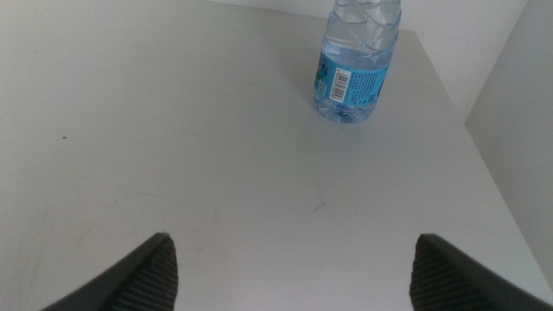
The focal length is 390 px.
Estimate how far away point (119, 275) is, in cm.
8.9
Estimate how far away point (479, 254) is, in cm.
29.3
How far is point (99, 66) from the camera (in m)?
0.412
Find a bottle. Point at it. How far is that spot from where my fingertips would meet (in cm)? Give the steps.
Where the fingertips would meet: at (298, 258), depth: about 11.9 cm
Bottle: at (359, 39), depth: about 33.9 cm
Ahead = object depth - fingertip depth = 33.9 - 11.9 = 22.0 cm
Right of the fingertips: about 6.6 cm
Down from the fingertips: about -13.1 cm
Total distance = sqrt(ahead^2 + right^2 + down^2) = sqrt(22.0^2 + 6.6^2 + (-13.1)^2) = 26.4 cm
